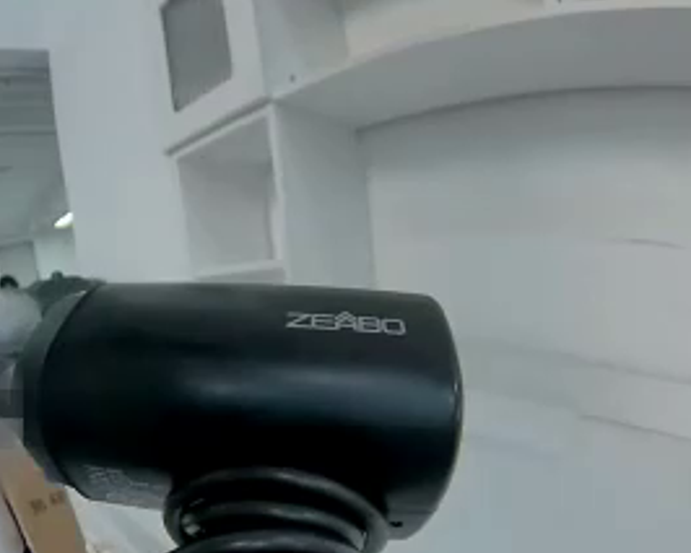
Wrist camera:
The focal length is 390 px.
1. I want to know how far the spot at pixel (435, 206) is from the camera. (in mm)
763 mm
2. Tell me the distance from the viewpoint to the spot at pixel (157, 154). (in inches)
49.8 in
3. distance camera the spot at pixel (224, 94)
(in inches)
26.0 in
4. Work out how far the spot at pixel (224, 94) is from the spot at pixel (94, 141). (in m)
1.238 m
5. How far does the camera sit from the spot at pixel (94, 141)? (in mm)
1523 mm
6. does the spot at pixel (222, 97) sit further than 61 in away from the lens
No
